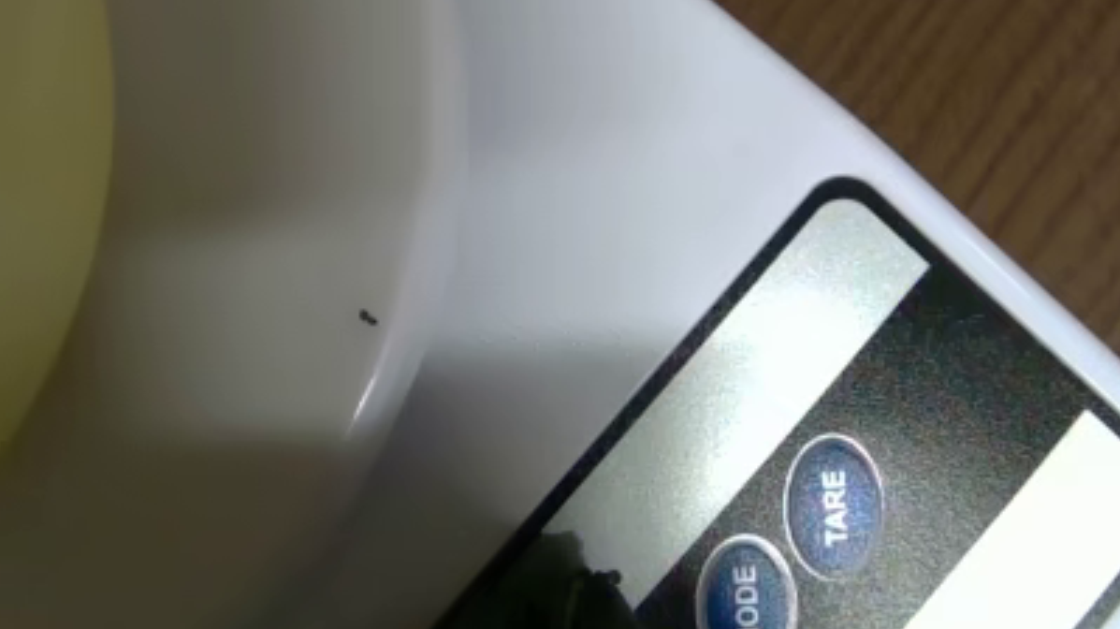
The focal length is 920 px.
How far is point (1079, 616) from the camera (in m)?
0.100
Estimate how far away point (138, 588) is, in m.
0.084
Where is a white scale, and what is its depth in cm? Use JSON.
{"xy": [655, 138], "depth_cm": 9.9}
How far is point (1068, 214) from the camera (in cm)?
11.9
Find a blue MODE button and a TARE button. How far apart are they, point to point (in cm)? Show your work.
Blue MODE button: pixel (748, 582), depth ≈ 9.7 cm
TARE button: pixel (835, 481), depth ≈ 9.8 cm
Offset in the image plane ≈ 1.4 cm
Depth offset = 9.8 - 9.7 = 0.1 cm
Straight-line distance = √(offset in the image plane² + depth offset²) = √(1.4² + 0.1²) = 1.4 cm
